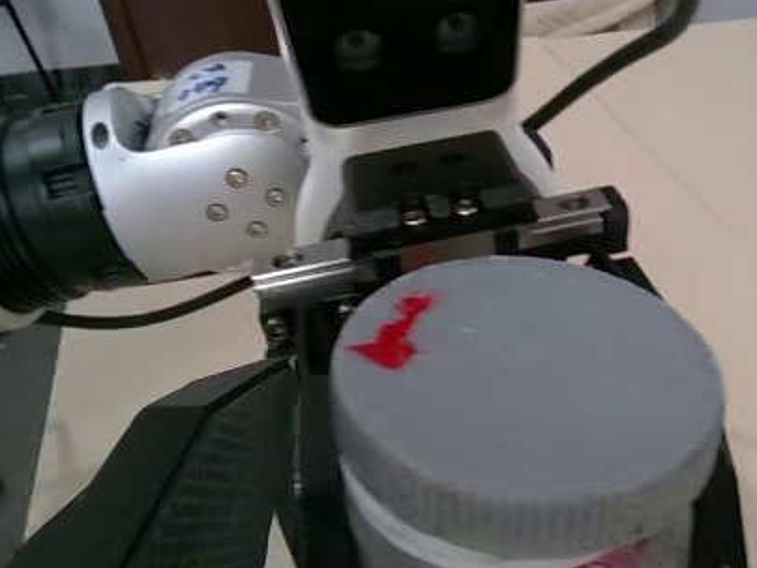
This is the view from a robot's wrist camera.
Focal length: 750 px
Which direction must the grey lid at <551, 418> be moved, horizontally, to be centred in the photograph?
left
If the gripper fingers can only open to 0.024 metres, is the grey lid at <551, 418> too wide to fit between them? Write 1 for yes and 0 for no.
1
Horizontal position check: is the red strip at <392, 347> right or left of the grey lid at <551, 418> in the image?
left
